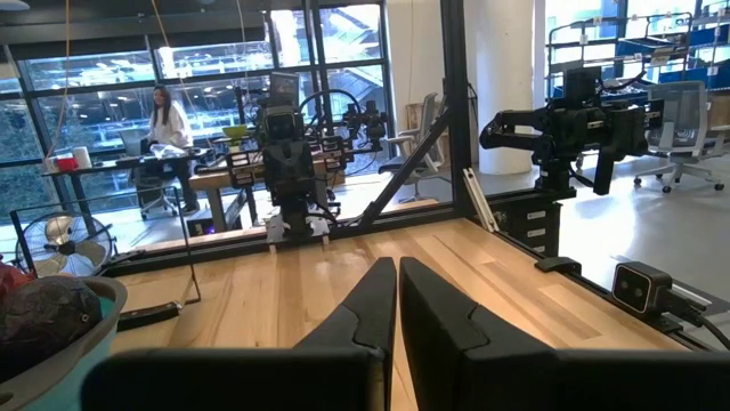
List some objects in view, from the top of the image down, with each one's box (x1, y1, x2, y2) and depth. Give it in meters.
1. metal shelving rack: [545, 13, 695, 99]; 3.774 m
2. blue storage bin: [690, 25, 730, 46]; 3.679 m
3. blue storage bin: [616, 38, 687, 63]; 3.983 m
4. gray office chair: [634, 81, 725, 193]; 3.465 m
5. black drawer cabinet: [493, 201, 562, 257]; 0.842 m
6. black camera: [611, 261, 673, 317]; 0.397 m
7. blue storage bin: [0, 277, 127, 411]; 0.221 m
8. black knife handle: [117, 301, 181, 332]; 0.445 m

